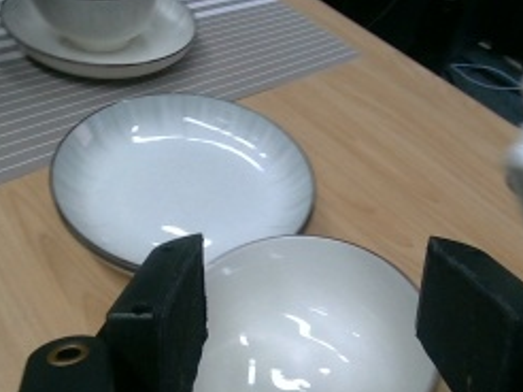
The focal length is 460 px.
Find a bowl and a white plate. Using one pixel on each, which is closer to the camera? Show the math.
Bowl: at (100, 22), depth ≈ 39.7 cm
White plate: at (175, 167), depth ≈ 35.9 cm
Comparison: 35.9 < 39.7
Closer: white plate
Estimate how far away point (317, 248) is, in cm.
23.4
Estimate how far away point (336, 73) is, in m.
0.514
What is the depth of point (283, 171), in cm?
35.5
